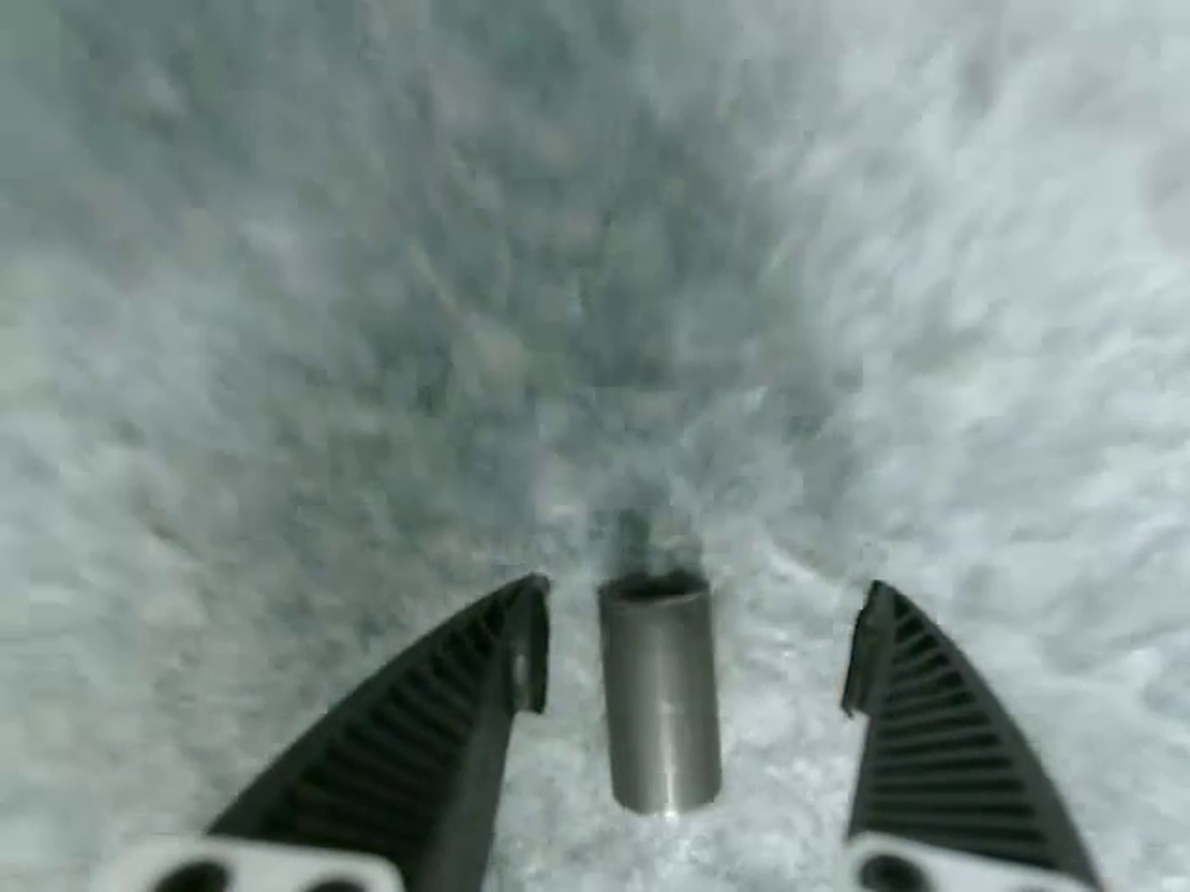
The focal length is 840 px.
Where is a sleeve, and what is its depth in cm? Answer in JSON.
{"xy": [661, 695], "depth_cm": 12.6}
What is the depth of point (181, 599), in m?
0.14
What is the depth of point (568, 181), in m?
0.13
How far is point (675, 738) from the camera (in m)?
0.13
